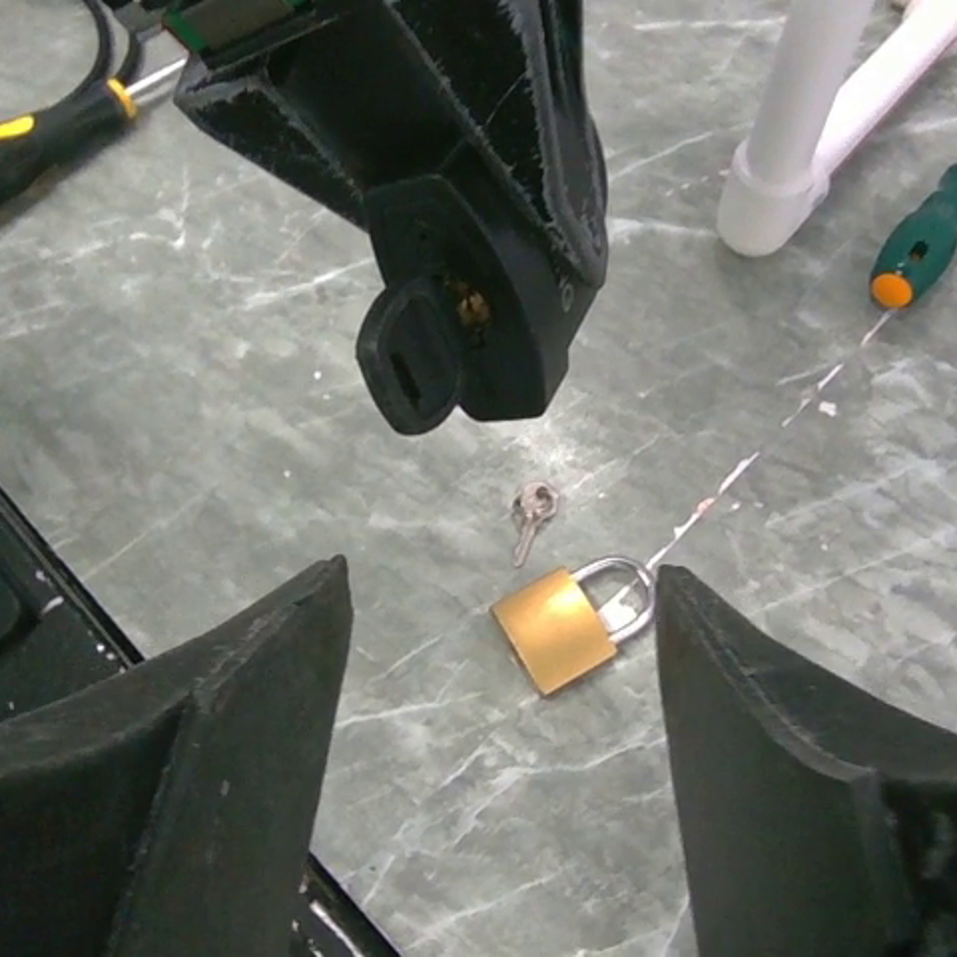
In the camera image, which side of the brass padlock is the hand on: right or left? left
Would the fingertips overshoot the level of the key were the gripper moved 9 centimetres forward along its axis? no
To move the brass padlock @ (561, 637) onto the spot where the key @ (537, 499) is, which way and how far in camera left/right, up/down and forward/back? 0.8 centimetres to the left, 4.7 centimetres up, 3.1 centimetres forward
